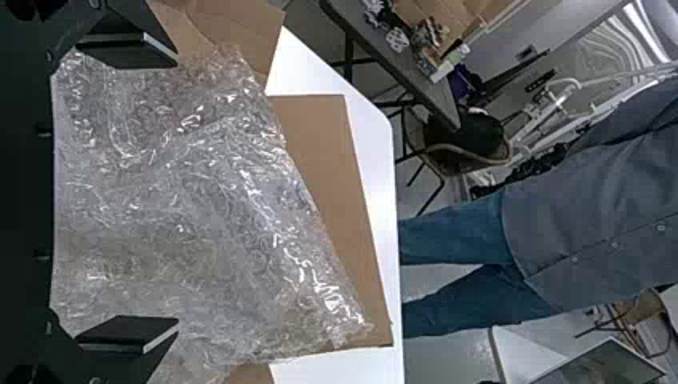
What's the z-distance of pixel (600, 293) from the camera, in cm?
82.0 cm
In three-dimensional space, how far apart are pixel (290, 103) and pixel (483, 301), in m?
0.897 m
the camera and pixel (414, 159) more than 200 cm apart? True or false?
true
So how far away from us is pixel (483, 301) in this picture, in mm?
979 mm
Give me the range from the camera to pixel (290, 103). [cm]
30.4 cm
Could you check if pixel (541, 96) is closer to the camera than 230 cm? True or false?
false
